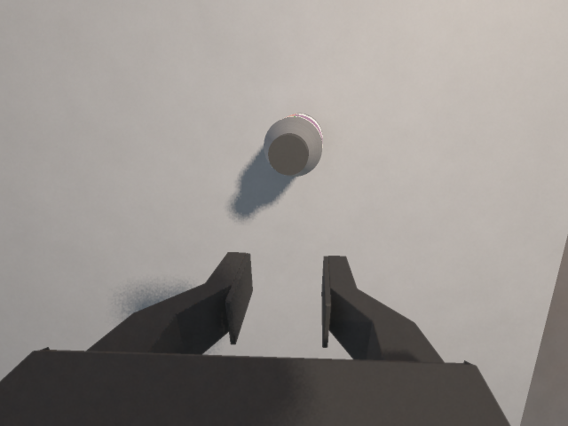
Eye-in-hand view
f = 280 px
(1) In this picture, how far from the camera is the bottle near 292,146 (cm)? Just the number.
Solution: 20.9
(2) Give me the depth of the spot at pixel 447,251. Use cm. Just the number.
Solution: 34.6
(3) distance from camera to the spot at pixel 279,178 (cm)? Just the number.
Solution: 34.1
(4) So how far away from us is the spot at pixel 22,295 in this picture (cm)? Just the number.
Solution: 46.2
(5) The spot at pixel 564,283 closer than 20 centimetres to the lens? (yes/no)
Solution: No
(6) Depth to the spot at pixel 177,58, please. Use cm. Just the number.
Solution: 30.8
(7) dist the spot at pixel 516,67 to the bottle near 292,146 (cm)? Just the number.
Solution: 25.7
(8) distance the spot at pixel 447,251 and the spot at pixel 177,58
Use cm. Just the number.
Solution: 38.8
